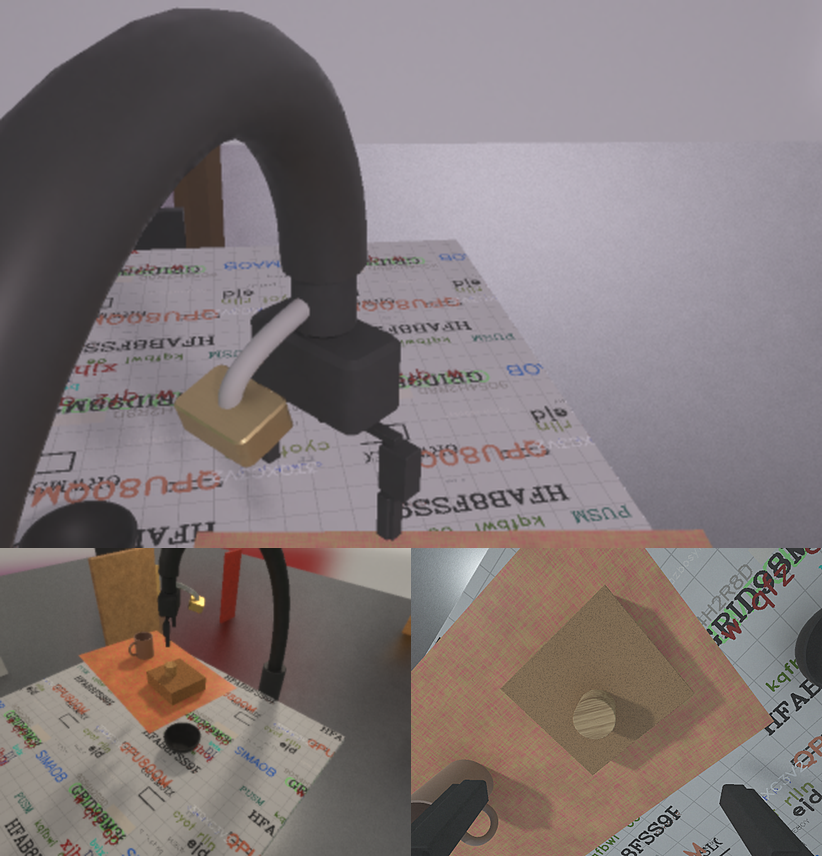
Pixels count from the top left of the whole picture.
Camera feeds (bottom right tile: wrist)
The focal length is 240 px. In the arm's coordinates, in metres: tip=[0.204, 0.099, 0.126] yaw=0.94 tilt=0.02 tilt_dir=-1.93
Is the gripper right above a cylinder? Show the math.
Cylinder: at (595, 714)
Going straight down, the gripper lands at: (610, 711)
Offset right in the image ≈ -0.015 m
Offset up in the image ≈ -0.003 m
Image right, in the arm's axes = (cos(yaw), sin(yaw)) = (cos(0.94), sin(0.94)) = (0.590, 0.808)
Image up, in the arm's axes = (-sin(yaw), cos(yaw)) = (-0.808, 0.590)
Move = offset right * image right + offset up * image up = -0.015 * (0.590, 0.808) + (-0.003) * (-0.808, 0.590) = (-0.006, -0.014) m
Target = tip + move = (0.204, 0.099) + (-0.006, -0.014) = (0.198, 0.085) m
Distance to move = sqrt((-0.006)^2 + (-0.014)^2) = 0.015 m
Lined up (within 0.02 m)? 0.015 < 0.02, so yes
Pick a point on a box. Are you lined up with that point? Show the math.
Box: at (600, 664)
Going straight down, the gripper lands at: (610, 711)
Offset right in the image ≈ -0.013 m
Offset up in the image ≈ 0.039 m
Image right, in the arm's axes = (cos(yaw), sin(yaw)) = (cos(0.94), sin(0.94)) = (0.590, 0.808)
Image up, in the arm's axes = (-sin(yaw), cos(yaw)) = (-0.808, 0.590)
Move = offset right * image right + offset up * image up = -0.013 * (0.590, 0.808) + 0.039 * (-0.808, 0.590) = (-0.039, 0.013) m
Target = tip + move = (0.204, 0.099) + (-0.039, 0.013) = (0.165, 0.112) m
Distance to move = sqrt((-0.039)^2 + 0.013^2) = 0.041 m
Lined up (within 0.02 m)? 0.041 >= 0.02, so no
